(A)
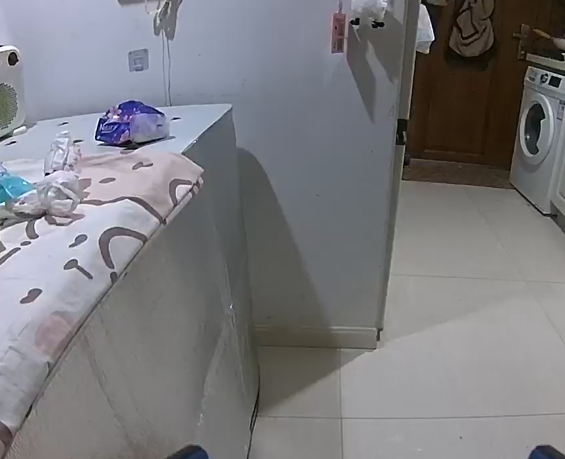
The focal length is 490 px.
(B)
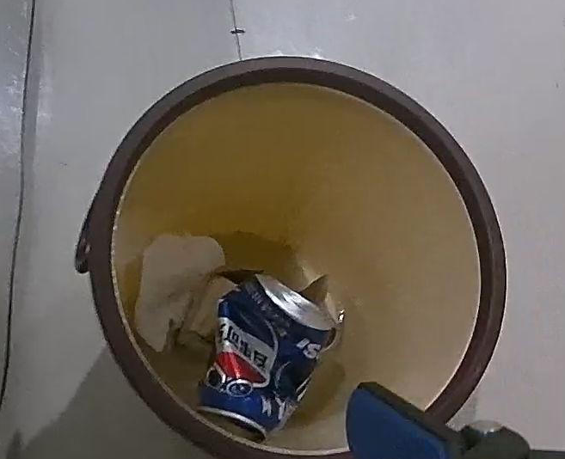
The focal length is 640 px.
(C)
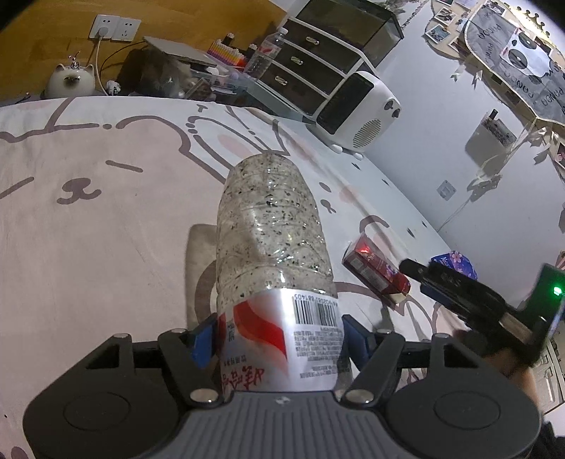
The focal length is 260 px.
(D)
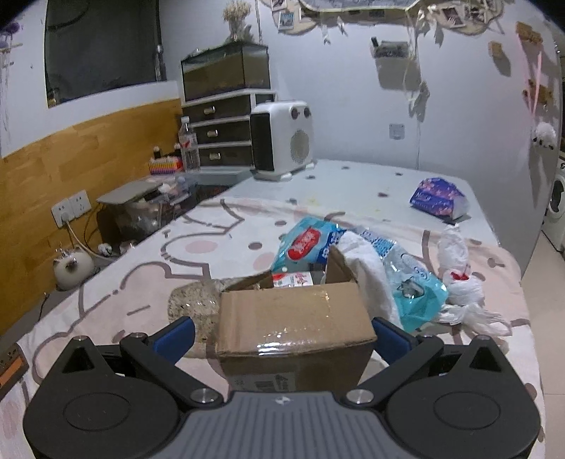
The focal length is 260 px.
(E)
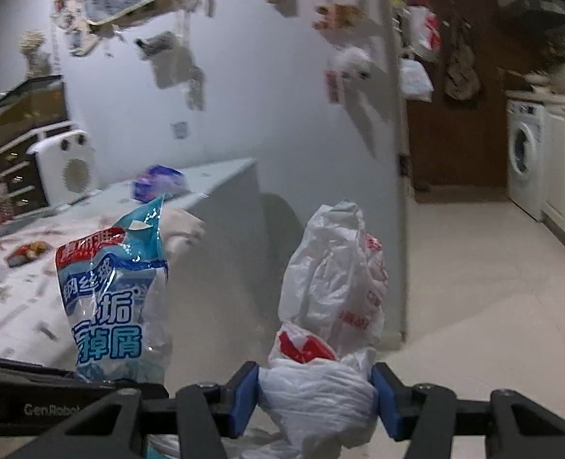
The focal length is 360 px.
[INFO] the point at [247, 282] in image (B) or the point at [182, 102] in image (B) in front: point at [182, 102] in image (B)
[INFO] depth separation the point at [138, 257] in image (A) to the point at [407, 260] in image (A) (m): 1.53
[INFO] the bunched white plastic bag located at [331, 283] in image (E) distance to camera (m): 0.14
